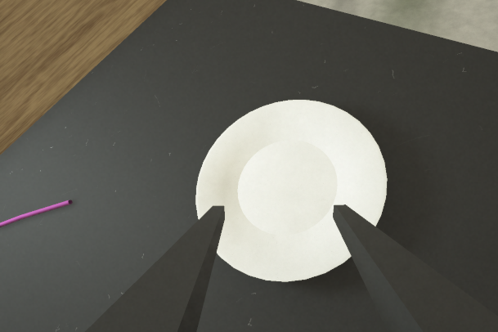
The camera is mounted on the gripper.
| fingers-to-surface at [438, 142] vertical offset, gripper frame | Up: 29 millimeters. |
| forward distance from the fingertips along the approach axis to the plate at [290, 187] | 76 millimeters. |
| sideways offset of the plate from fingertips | Right: 17 millimeters. |
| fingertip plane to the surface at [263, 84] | 187 millimeters. |
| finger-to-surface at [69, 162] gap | 370 millimeters. |
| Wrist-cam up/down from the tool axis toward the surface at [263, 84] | Up. |
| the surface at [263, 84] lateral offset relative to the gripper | Left: 9 millimeters. |
